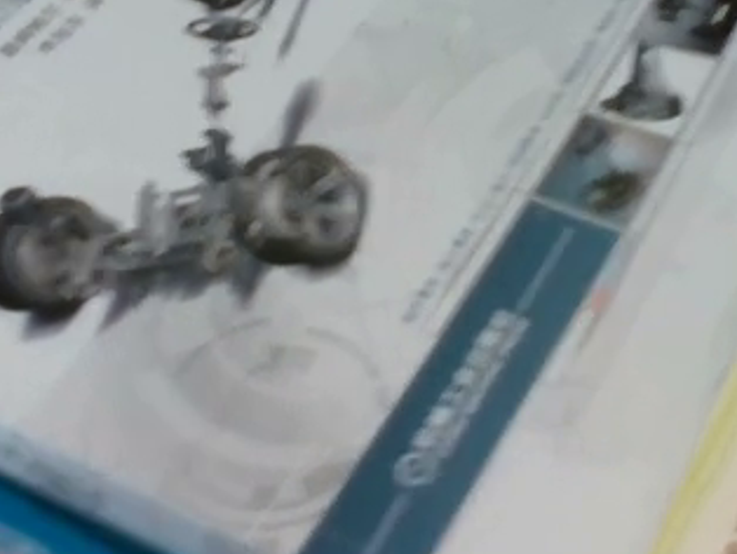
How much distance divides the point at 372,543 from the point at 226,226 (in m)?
0.07

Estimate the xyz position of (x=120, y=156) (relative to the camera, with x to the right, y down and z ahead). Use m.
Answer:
(-0.051, -0.025, 0.298)

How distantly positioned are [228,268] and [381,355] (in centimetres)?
3.6

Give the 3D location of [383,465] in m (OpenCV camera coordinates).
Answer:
(0.003, 0.033, 0.253)

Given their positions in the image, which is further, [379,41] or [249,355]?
[379,41]

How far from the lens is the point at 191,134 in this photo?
302 millimetres

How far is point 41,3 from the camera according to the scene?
1.072ft

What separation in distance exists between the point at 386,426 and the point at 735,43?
120 mm

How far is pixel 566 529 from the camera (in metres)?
0.24

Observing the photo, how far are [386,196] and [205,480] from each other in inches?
2.81

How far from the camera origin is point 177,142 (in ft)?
0.99

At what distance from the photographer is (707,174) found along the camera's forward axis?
287mm

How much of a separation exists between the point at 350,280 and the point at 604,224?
0.05 metres

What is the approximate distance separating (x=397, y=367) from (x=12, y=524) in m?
0.07

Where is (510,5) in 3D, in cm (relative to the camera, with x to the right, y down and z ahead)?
(3.2, -6.2, 32.4)

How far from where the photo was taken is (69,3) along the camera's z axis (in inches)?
12.86

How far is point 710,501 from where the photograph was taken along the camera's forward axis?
282mm

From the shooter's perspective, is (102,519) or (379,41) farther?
(379,41)

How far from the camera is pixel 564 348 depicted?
0.870 feet

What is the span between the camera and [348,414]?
25.9 centimetres

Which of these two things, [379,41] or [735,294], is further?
[379,41]
